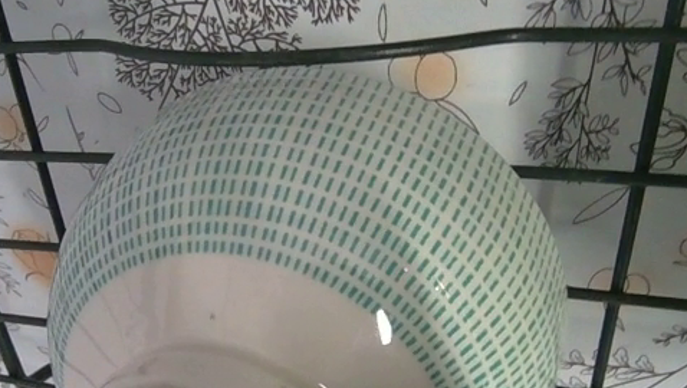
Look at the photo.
**Question:** Estimate how far the spot at (x=291, y=6) lies from the spot at (x=242, y=134) in the physical scene.
A. 79 millimetres
B. 48 millimetres
C. 29 millimetres
D. 17 millimetres
**Answer:** B.

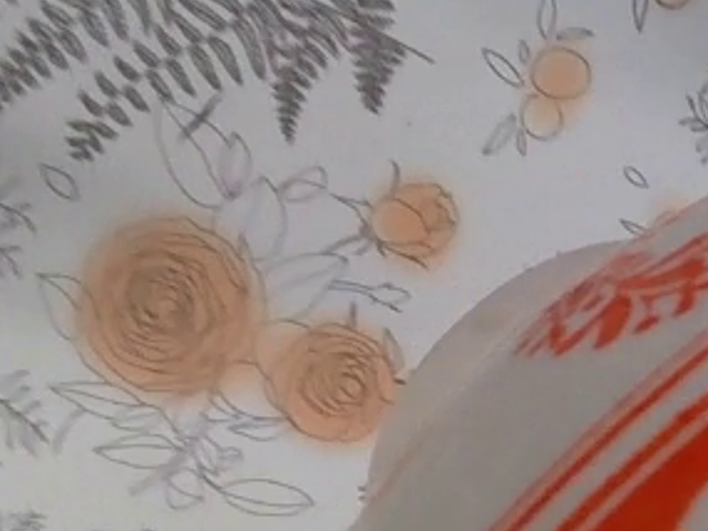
**Question:** Estimate how far the spot at (x=267, y=403) lies from the spot at (x=182, y=251) in the physical scene.
A. 135 millimetres
B. 72 millimetres
C. 21 millimetres
D. 39 millimetres
**Answer:** D.

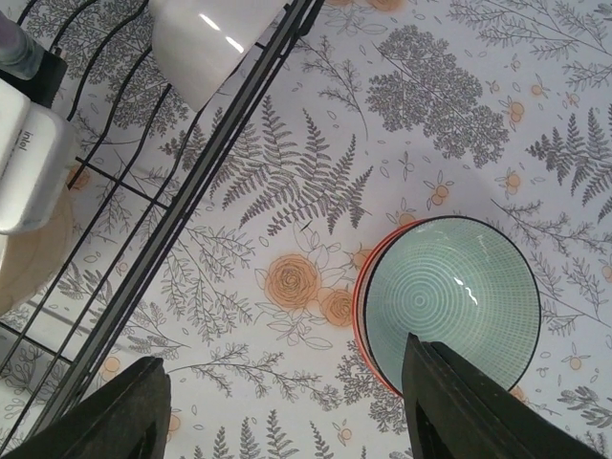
**Question:** Estimate how far the spot at (x=138, y=345) lies from the spot at (x=366, y=95) in the physical scene.
A. 152 millimetres
B. 252 millimetres
**Answer:** B.

